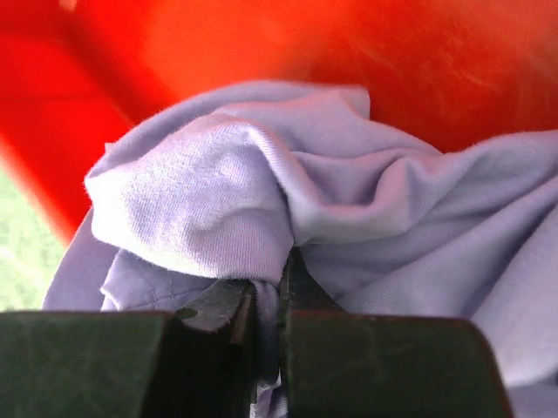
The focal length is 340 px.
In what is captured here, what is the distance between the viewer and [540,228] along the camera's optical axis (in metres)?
0.115

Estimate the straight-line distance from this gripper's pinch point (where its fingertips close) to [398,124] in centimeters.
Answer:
7.8

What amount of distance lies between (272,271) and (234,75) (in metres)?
0.124

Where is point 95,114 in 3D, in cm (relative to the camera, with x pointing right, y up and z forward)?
(-11.8, 5.7, 21.0)

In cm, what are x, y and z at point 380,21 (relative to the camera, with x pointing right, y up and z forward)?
(4.0, 7.9, 14.4)

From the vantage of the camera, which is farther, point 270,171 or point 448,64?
point 448,64

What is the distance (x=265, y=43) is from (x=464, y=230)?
127 mm

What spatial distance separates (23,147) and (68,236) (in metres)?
0.054

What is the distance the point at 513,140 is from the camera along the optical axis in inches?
4.64

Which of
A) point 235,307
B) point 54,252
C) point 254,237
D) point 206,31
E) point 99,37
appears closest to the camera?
point 235,307

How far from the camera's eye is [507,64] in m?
0.128

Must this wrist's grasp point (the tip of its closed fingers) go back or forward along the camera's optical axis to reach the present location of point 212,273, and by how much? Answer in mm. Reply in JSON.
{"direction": "back", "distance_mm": 51}

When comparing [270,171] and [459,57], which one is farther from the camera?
[459,57]

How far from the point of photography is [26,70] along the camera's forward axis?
0.203 metres

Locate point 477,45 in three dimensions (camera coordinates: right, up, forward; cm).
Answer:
(7.4, 6.2, 13.1)

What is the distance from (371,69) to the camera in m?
0.151

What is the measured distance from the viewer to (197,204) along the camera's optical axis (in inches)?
3.94

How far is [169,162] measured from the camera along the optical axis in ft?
0.330

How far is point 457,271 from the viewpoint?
0.418 ft

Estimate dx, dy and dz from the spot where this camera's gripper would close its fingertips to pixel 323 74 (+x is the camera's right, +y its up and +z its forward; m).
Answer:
(0.023, 0.081, 0.012)

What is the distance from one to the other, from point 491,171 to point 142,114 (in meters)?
0.199

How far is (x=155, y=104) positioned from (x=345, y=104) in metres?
0.136

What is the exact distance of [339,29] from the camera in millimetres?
152

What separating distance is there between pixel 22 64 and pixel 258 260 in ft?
0.684

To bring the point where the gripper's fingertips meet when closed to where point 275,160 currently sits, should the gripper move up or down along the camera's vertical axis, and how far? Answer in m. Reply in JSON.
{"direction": "up", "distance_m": 0.033}

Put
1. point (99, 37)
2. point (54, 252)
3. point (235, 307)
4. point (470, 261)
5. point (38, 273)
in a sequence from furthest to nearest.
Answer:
point (38, 273), point (54, 252), point (99, 37), point (470, 261), point (235, 307)

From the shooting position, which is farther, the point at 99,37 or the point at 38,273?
the point at 38,273
